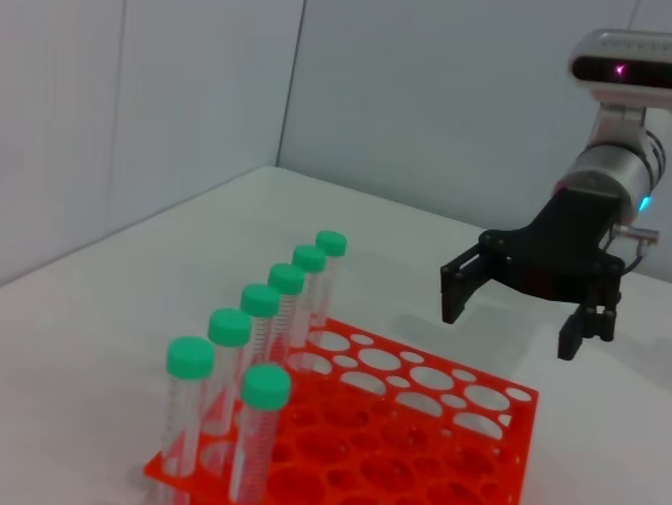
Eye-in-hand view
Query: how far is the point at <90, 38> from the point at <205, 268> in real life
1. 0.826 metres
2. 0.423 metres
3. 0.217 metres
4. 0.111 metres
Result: 3.
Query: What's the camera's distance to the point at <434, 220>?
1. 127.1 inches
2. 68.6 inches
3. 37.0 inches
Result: 3.
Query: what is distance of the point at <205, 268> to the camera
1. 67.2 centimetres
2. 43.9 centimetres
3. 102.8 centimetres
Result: 1.
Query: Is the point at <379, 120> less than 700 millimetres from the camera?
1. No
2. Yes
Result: 1.
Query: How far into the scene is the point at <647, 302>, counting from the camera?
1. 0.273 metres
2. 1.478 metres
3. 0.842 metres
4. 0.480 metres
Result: 3.
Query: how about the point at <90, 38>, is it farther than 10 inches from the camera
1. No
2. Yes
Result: 2.
